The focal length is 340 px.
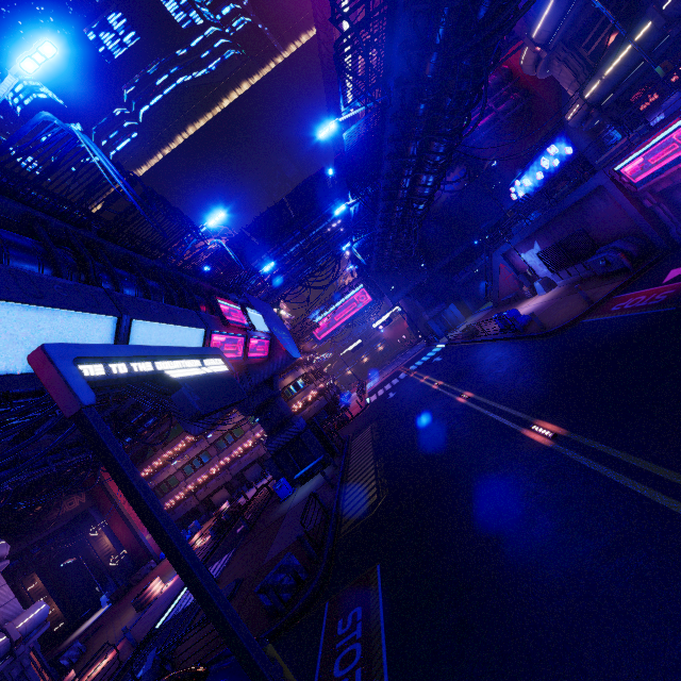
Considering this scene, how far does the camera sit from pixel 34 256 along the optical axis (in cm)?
794

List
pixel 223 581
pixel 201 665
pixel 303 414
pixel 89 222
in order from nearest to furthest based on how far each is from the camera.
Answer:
pixel 201 665, pixel 89 222, pixel 223 581, pixel 303 414

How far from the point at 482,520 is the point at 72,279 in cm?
1197

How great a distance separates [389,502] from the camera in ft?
40.2

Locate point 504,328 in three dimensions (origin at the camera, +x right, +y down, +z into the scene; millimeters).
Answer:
(11142, -829, 23078)

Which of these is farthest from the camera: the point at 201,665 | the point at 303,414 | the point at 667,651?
the point at 303,414

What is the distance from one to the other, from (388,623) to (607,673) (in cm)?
427

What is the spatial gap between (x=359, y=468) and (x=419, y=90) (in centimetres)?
1743

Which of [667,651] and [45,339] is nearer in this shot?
[667,651]

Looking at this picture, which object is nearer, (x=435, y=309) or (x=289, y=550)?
(x=289, y=550)

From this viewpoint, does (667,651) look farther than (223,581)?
No

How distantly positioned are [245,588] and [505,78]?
44.1 meters

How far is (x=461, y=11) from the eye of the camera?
1112cm

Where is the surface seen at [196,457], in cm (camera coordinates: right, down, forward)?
(-1720, 1390, 4062)

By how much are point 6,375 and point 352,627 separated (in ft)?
29.4

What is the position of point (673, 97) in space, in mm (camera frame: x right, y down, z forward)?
(12253, -8959, 12547)

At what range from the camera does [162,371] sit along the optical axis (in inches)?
247

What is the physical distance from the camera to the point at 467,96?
43.1ft

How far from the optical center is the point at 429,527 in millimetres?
9289

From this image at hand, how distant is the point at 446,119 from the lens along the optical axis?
50.5ft

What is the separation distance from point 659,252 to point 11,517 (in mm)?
47390

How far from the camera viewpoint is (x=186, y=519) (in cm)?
4097

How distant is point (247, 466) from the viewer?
132 ft
